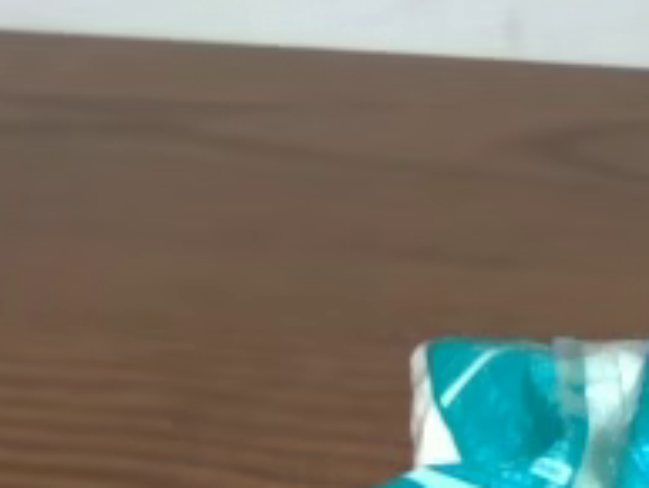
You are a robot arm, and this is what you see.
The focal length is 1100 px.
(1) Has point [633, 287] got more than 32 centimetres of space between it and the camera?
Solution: Yes
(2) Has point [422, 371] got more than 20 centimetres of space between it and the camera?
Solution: Yes
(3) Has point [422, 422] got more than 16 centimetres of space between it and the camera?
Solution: Yes
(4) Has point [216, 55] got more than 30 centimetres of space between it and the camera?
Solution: Yes
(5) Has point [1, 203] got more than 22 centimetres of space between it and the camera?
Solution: Yes
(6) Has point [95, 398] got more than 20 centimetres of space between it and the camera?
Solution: Yes
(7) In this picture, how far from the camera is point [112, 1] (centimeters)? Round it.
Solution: Approx. 67 centimetres
